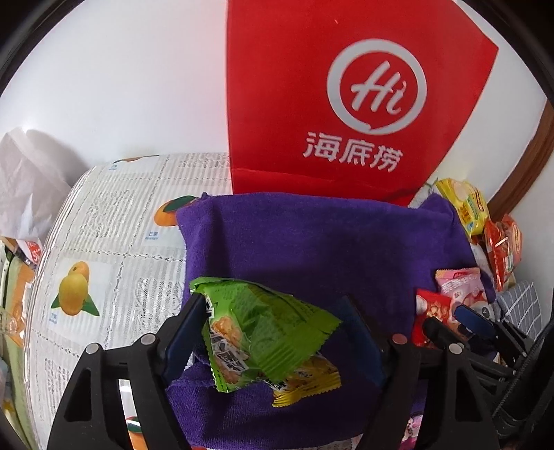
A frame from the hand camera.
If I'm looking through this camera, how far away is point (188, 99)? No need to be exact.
Around 22 centimeters.
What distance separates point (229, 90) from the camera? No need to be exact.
Roughly 12 centimeters.
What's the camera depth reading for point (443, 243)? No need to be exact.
Estimated at 22 centimeters.
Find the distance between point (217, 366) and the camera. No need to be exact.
10 centimeters, roughly.
